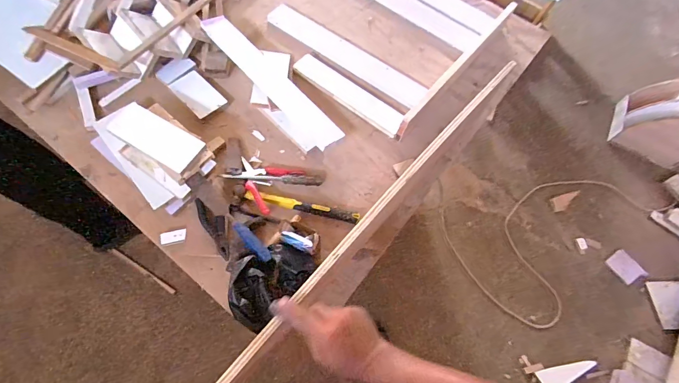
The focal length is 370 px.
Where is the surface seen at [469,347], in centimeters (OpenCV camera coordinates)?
(48.5, 59.0, 141.6)

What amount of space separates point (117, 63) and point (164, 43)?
0.471ft

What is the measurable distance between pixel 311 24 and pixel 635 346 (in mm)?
1671

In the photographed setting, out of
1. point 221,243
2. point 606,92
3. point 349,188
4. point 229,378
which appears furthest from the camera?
point 606,92

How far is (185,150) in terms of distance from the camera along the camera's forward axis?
0.74 meters

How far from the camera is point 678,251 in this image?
1.70 m

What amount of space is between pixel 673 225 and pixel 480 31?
4.828ft

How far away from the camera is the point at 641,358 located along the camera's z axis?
146.3 cm

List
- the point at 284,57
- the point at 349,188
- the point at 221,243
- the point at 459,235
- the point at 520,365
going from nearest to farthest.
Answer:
1. the point at 221,243
2. the point at 349,188
3. the point at 284,57
4. the point at 520,365
5. the point at 459,235

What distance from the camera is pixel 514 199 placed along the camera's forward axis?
179.6 centimetres

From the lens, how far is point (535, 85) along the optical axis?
2.17 metres

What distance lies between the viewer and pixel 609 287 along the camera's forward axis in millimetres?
1596

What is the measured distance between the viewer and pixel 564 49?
2.17 meters

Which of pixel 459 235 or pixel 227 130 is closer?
pixel 227 130

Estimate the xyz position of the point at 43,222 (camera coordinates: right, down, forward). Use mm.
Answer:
(-940, 97, 1078)

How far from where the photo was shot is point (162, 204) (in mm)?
759

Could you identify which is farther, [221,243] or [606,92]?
[606,92]

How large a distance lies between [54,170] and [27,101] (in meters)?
0.31

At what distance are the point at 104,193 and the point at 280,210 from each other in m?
0.40

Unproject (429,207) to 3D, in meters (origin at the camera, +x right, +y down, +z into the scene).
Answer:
(0.403, 0.072, 1.712)

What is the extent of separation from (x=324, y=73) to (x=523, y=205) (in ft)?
4.05

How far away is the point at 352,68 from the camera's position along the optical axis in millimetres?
1031
